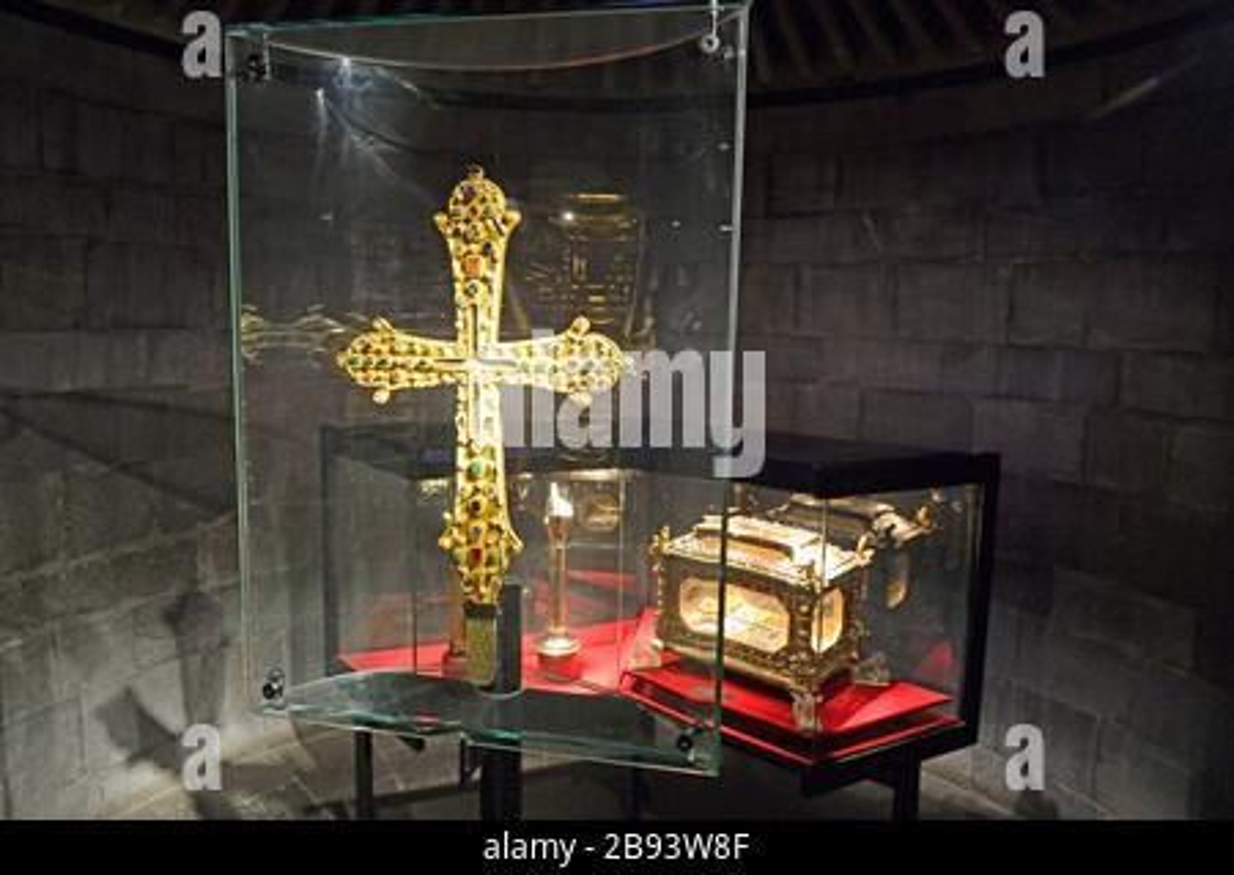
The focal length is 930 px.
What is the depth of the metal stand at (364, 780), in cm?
222.9
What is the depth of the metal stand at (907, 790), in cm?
187.3
